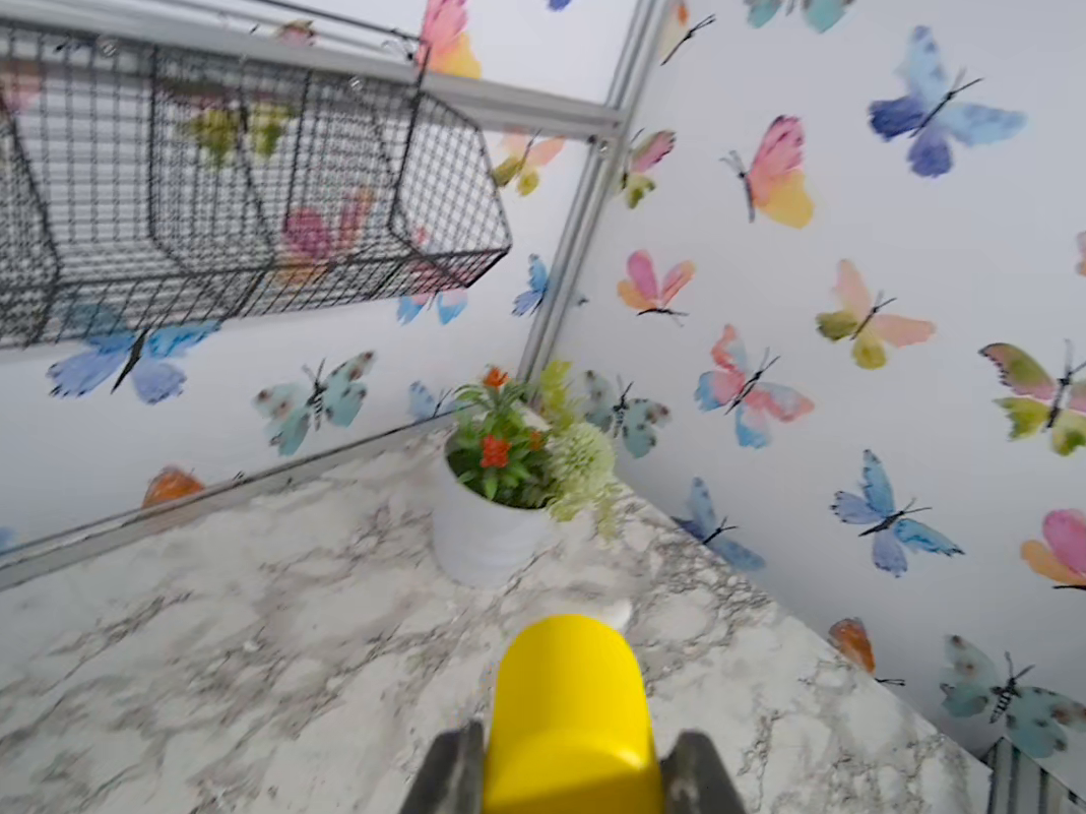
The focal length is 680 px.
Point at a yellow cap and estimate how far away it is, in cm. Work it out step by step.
Location: (572, 791)
Edge pixels: (486, 759), (656, 759)
Size in the image = 656 − 486 = 170 px
True size ≈ 2.1 cm
Distance from the camera = focal length × true size / size in the image = 680 × 2.1 / 170 = 8.4 cm
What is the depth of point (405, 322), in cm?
80.5
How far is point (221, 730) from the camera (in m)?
0.493
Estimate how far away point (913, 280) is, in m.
0.759
